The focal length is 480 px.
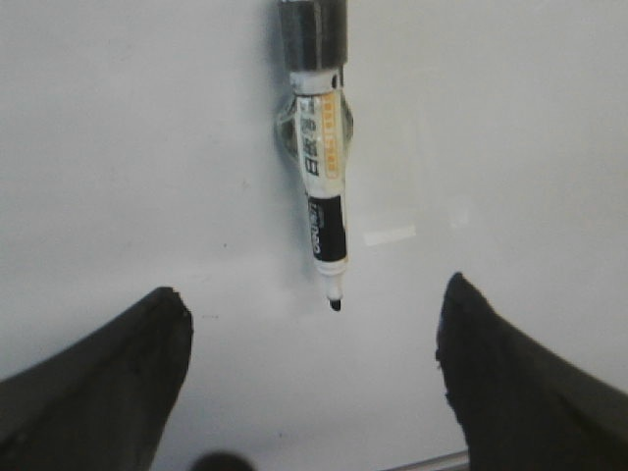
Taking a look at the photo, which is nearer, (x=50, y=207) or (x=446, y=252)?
(x=50, y=207)

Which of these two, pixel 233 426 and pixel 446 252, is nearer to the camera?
pixel 446 252

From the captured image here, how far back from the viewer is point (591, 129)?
22.2cm

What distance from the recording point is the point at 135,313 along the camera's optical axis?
0.325 ft

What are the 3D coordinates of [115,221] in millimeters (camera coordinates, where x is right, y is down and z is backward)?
(-83, 3, -201)

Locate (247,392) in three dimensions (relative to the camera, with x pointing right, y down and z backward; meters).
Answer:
(-0.037, 0.098, -0.264)

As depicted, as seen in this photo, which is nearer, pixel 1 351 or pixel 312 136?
pixel 312 136

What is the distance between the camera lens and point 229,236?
21.4 centimetres

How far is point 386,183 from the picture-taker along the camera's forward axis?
0.216 meters

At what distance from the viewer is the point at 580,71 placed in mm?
207

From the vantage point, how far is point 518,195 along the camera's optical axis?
232 mm

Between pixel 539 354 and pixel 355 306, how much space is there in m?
0.167

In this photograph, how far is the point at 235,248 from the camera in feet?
0.716

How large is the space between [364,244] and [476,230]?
57mm

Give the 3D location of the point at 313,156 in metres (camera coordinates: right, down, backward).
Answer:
(0.000, -0.021, -0.176)

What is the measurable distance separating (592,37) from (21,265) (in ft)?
0.840

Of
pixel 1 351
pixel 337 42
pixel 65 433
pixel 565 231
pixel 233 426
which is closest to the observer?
pixel 65 433

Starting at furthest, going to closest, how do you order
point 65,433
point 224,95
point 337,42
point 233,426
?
point 233,426, point 224,95, point 337,42, point 65,433

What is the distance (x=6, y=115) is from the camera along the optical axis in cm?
17.4

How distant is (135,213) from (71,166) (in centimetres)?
3.0

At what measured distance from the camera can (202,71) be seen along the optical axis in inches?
7.03

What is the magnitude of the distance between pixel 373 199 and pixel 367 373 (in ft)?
0.365

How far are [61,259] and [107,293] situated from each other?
25 millimetres
